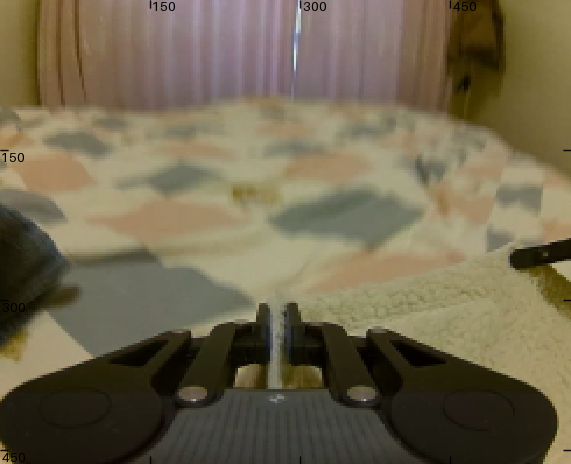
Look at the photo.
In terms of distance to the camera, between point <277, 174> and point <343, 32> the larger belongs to point <343, 32>.
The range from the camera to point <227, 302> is nine inches.
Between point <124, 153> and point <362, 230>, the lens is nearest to point <362, 230>.
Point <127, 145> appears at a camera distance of twenty-one inches.
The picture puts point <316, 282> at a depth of ten inches.
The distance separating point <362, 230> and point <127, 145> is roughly twenty inches.
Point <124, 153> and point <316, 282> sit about eighteen inches from each other.
